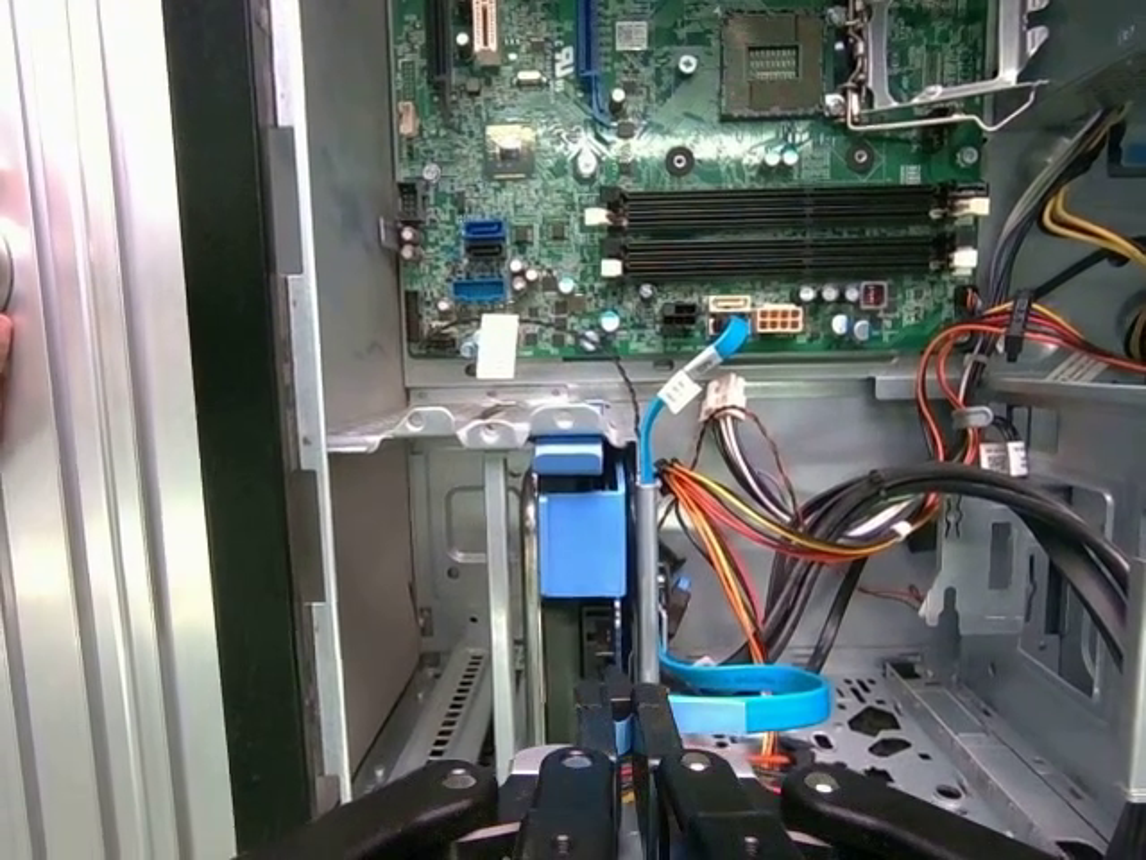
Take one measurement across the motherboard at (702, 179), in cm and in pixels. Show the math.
Real span ≈ 24.6 cm
Endpoints: (400, 179), (978, 179)
Span in pixels = 978 − 400 = 578 px
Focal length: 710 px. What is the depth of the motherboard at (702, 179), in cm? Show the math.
Depth = focal length × real span ÷ span in pixels = 710 × 24.6 ÷ 578 = 30.2 cm
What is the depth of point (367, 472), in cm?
27.2
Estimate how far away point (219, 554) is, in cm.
16.3
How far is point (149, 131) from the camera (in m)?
0.325
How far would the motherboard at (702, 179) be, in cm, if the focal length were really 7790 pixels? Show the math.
Depth = focal length × real span ÷ span in pixels = 7790 × 24.6 ÷ 578 = 331.5 cm
